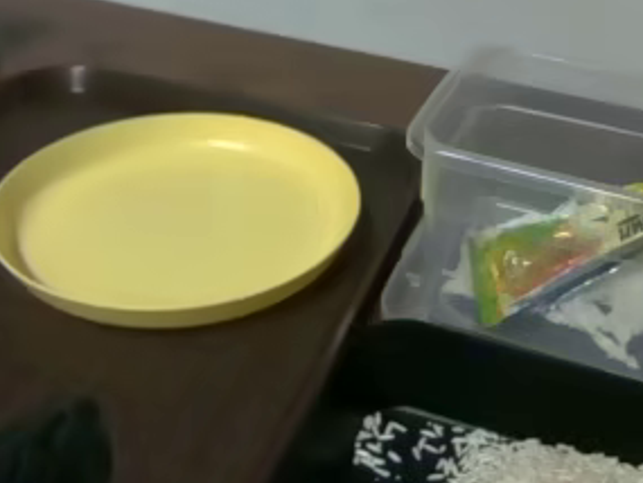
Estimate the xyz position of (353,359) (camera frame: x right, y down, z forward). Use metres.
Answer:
(0.014, 0.049, 0.310)

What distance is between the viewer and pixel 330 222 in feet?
1.326

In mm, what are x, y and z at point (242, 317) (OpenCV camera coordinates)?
(-34, 34, 352)

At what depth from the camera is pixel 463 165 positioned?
295 millimetres

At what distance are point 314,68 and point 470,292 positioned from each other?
1.006 feet

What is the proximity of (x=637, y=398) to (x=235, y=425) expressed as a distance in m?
0.157

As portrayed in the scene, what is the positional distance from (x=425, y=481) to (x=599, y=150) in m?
0.193

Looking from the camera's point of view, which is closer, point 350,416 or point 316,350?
point 350,416

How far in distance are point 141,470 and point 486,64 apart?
236mm

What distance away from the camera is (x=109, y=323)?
350 mm

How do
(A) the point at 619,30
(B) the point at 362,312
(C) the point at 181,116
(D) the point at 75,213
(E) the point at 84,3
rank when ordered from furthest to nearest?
(E) the point at 84,3 > (A) the point at 619,30 > (C) the point at 181,116 > (D) the point at 75,213 > (B) the point at 362,312

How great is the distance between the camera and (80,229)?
1.334 feet

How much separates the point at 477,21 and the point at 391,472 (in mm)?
404

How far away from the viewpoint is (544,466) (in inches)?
11.04

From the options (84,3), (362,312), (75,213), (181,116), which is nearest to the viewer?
(362,312)

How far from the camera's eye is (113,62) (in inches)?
23.35

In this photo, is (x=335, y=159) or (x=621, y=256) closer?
(x=621, y=256)

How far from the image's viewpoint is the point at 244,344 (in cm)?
33.9

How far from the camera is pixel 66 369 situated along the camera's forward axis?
1.085 feet

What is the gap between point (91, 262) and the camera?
38.4 cm

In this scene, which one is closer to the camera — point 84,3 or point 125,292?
point 125,292

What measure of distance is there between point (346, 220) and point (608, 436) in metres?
0.178

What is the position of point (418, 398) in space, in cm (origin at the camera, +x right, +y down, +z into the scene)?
(4.1, 6.4, 30.5)
